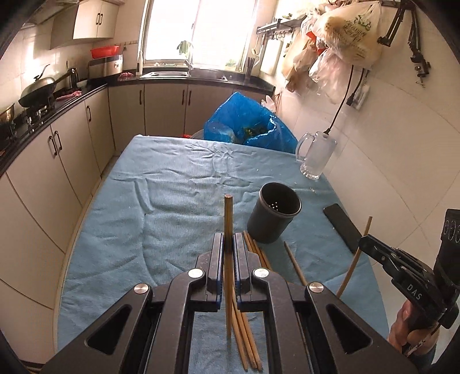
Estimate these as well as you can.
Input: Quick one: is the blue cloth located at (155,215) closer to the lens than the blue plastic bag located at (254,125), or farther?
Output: closer
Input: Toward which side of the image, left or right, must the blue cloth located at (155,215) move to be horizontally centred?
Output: right
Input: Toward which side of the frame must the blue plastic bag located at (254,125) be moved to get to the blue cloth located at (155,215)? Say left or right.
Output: left
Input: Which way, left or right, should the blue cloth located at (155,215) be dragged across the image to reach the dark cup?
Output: right
